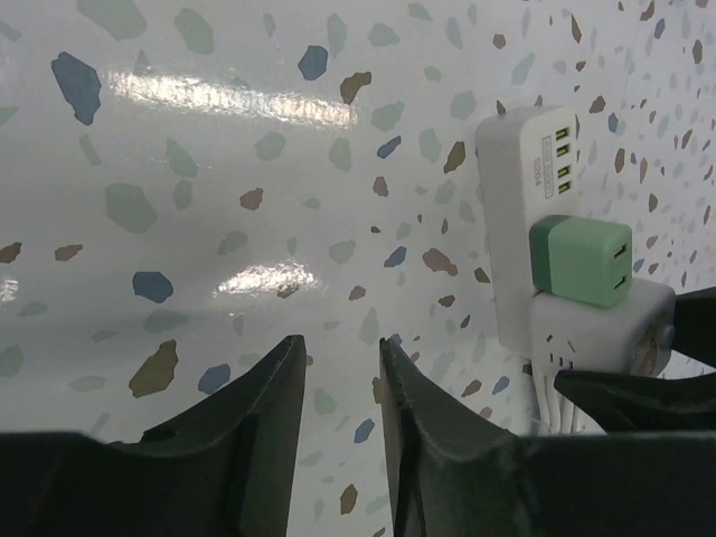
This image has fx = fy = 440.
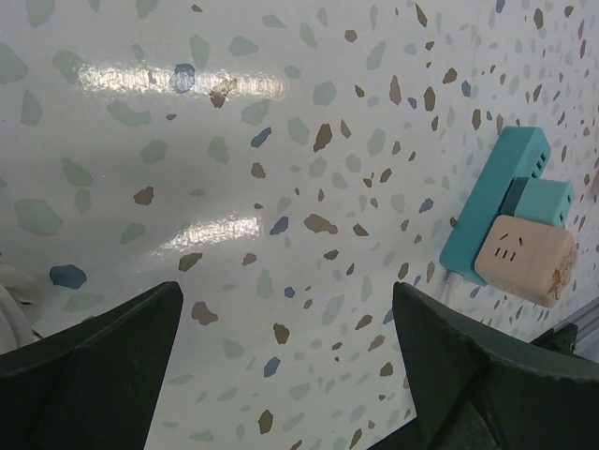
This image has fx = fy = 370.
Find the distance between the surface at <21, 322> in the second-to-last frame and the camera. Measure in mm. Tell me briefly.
Around 150 mm.
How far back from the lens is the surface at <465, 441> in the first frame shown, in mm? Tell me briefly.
Looks like 33 mm.
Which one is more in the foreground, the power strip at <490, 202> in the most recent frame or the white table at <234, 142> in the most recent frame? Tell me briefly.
That would be the white table.
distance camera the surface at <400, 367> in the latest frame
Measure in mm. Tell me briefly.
Estimated at 353 mm.
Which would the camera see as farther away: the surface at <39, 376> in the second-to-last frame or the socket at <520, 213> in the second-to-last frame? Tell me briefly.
I think the socket at <520, 213> in the second-to-last frame.
